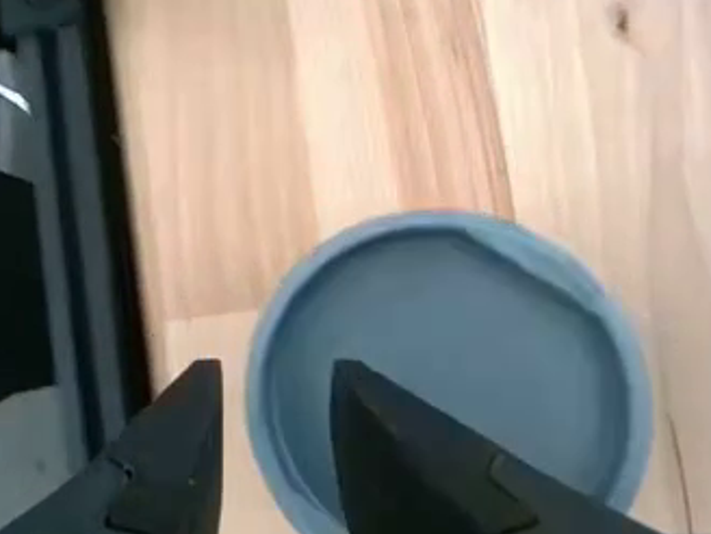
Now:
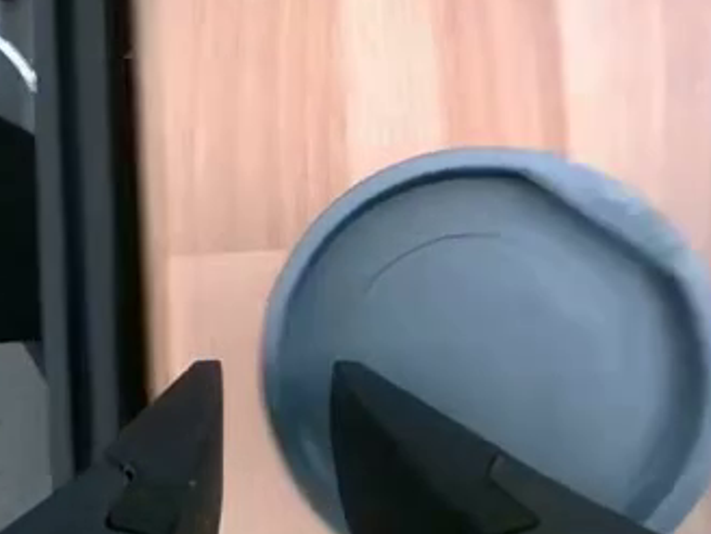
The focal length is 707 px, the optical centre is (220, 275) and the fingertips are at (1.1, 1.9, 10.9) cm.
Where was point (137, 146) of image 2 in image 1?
[129, 218]
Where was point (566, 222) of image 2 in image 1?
[504, 274]
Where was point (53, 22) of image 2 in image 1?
[46, 115]
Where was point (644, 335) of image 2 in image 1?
[576, 368]
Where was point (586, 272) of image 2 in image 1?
[523, 315]
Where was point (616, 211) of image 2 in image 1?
[545, 263]
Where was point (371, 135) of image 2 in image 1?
[334, 199]
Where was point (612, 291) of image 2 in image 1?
[546, 332]
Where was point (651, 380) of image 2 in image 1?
[584, 406]
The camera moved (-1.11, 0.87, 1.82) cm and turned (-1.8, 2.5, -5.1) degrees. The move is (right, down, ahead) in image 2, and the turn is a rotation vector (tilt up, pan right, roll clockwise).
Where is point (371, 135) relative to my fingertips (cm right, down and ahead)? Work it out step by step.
In image 1: (334, 199)
Lens distortion: small
Corrected for the turn = (334, 199) rotated by (1.8, -2.5, 5.1) degrees = (310, 186)
Disparity in x = 310 - 371 = -61 px
Pixels from centre = 310 - 220 = 90 px
Depth = (focal length * move right - pixels from centre * move ahead) / disparity = (707 * (-1.11) - 90 * 1.82) / (-61) = (-784.77 - 163.8) / (-61) = -948.57 / (-61) = 15.6 cm
Right of the camera = (x - centre x) * depth / focal length = (371 - 220) * 15.6 / 707 = 3.3 cm
Down from the camera = (y - centre y) * depth / focal length = (135 - 275) * 15.6 / 707 = -3.1 cm
Offset = (right, down, depth) - fingertips = (3.3, -3.1, 15.6) - (1.1, 1.9, 10.9) = (2.2, -5.0, 4.7) cm
Between the fingers? no
